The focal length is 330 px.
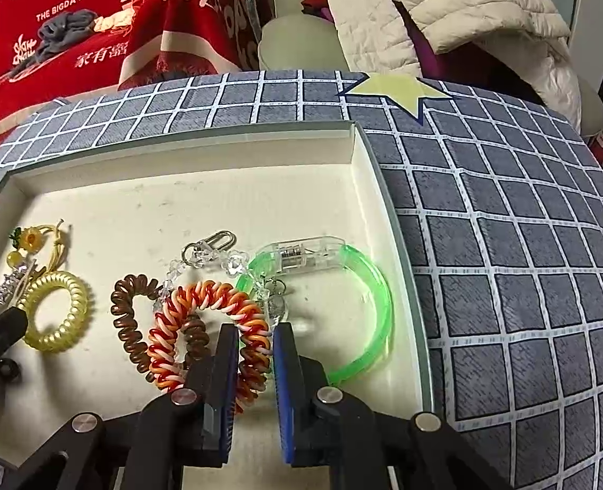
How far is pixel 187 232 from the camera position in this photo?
0.185 m

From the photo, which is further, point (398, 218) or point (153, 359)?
point (398, 218)

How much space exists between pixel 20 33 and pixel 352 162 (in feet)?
6.082

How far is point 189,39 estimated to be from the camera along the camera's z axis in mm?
647

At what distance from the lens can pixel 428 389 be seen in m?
0.106

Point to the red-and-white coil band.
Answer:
(208, 330)

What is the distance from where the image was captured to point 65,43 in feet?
2.574

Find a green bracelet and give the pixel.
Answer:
[372,309]

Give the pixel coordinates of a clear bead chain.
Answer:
(208, 256)

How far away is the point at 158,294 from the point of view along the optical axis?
5.87 inches

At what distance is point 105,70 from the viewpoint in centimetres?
70.8

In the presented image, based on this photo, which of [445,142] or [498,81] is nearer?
[445,142]

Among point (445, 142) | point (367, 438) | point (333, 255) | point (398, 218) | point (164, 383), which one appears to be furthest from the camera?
point (445, 142)

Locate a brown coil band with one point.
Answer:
[127, 314]

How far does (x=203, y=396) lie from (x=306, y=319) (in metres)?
0.082

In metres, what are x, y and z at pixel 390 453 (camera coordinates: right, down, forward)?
(0.024, 0.051, 0.066)

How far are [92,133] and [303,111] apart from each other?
212 mm

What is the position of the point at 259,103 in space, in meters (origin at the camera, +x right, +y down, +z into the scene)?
(-0.035, -0.130, 0.274)

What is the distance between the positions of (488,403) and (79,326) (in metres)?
0.217

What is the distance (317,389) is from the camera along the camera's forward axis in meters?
0.084

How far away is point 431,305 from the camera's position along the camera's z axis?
0.160m
